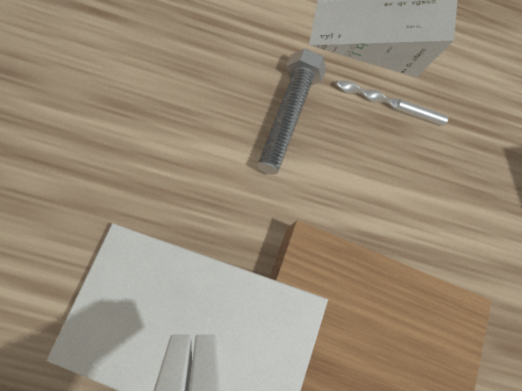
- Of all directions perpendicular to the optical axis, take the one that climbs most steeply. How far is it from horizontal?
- 21 degrees.
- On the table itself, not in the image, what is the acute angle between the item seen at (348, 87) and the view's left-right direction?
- 15 degrees.
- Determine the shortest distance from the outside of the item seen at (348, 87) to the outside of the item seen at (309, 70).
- 0.8 centimeters.
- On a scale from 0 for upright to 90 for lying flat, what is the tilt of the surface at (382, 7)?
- 62 degrees.
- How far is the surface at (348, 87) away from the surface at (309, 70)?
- 2.4 centimeters.
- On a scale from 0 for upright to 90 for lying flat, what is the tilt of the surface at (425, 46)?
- 0 degrees.
